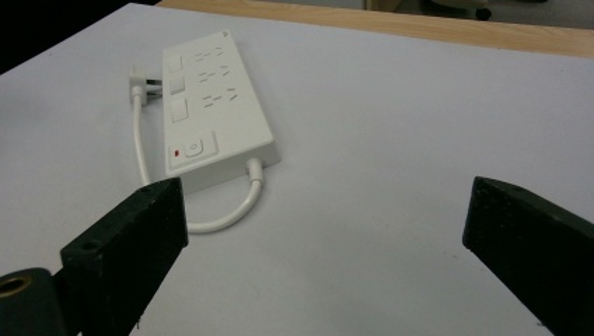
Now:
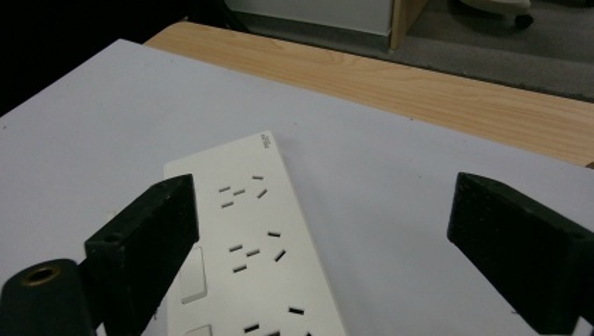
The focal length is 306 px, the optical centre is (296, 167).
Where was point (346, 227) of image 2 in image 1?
[271, 74]
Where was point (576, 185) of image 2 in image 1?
[406, 46]
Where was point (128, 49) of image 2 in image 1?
[136, 9]
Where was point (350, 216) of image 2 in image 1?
[275, 70]
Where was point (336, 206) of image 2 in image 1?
[267, 67]
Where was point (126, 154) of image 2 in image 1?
[138, 59]
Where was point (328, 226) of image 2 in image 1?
[261, 75]
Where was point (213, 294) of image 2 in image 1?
[189, 90]
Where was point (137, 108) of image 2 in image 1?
[144, 38]
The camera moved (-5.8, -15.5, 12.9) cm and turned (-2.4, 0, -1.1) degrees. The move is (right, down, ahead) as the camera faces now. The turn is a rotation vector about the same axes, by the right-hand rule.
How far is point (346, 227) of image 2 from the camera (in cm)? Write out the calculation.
Match in image 1: (271, 74)
Lens distortion: small
Corrected for the turn = (271, 74) rotated by (2.4, 0, 1.1) degrees = (273, 59)
Disparity in y = 59 - 227 = -168 px
Pixels from centre = 59 - 167 = -108 px
Depth = (focal length × move down - pixels from centre × move ahead) / disparity = (306 × (-15.5) - (-108) × 12.9) / (-168) = (-4743 - (-1393.2)) / (-168) = -3349.8 / (-168) = 19.9 cm
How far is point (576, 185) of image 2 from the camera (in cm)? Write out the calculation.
Match in image 1: (406, 46)
Lens distortion: small
Corrected for the turn = (406, 46) rotated by (2.4, 0, 1.1) degrees = (410, 33)
Disparity in x = 410 - 576 = -166 px
Pixels from centre = 410 - 296 = 114 px
Depth = (focal length × move right - pixels from centre × move ahead) / disparity = (306 × (-5.8) - 114 × 12.9) / (-166) = (-1774.8 - 1470.6) / (-166) = -3245.4 / (-166) = 19.6 cm
